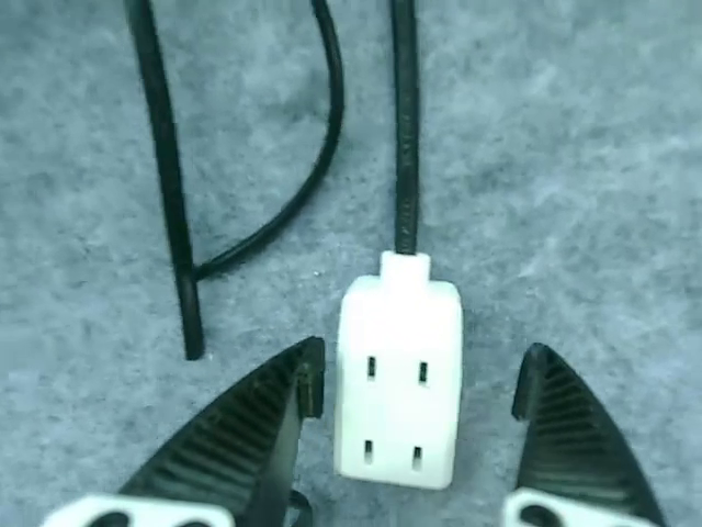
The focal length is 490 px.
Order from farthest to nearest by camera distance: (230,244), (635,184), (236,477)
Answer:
(230,244) > (635,184) > (236,477)

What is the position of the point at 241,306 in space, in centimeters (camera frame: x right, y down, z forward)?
(-3.4, 1.2, 13.8)

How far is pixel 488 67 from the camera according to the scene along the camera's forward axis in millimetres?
108

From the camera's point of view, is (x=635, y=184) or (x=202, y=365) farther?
(x=202, y=365)

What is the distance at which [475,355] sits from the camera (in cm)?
12.9

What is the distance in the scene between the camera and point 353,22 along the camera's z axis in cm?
11.0

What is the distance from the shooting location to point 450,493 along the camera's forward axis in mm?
142

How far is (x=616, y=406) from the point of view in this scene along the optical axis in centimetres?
12.5

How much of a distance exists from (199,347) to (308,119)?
2.76 inches

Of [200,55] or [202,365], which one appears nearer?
[200,55]

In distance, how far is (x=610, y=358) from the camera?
122mm

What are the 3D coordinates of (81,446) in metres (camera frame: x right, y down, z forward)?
(-0.095, 0.061, 0.166)

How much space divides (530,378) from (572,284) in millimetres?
25

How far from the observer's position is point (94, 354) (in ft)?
0.503

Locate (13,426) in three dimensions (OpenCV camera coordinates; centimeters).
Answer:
(-12.2, 5.6, 17.1)

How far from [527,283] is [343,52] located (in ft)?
0.227

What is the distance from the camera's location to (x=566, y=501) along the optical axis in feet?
0.259

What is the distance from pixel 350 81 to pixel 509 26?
0.036 metres

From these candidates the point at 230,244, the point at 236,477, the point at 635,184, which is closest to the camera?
the point at 236,477

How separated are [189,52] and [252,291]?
0.062 metres

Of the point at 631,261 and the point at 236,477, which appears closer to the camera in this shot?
the point at 236,477

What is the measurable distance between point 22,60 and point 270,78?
7.0cm

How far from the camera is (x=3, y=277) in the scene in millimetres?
153
